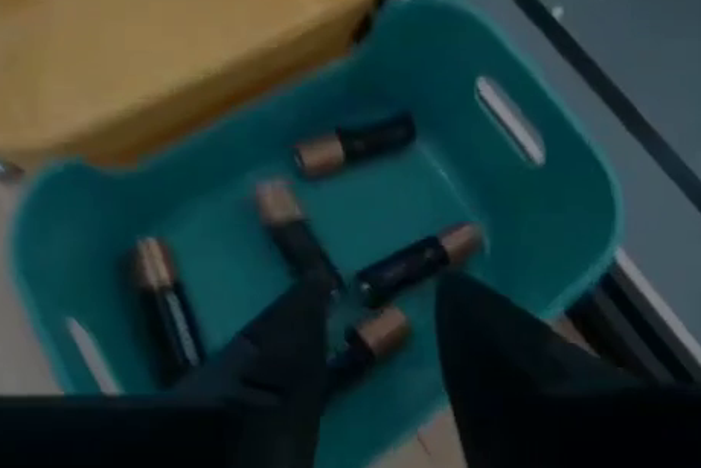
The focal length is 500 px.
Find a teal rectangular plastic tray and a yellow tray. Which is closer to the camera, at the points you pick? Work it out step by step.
Teal rectangular plastic tray: at (514, 177), depth: about 17.1 cm
Yellow tray: at (73, 41), depth: about 19.6 cm
Comparison: 17.1 < 19.6
Closer to the camera: teal rectangular plastic tray
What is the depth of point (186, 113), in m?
0.148
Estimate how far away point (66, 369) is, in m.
0.108
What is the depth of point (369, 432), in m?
0.125
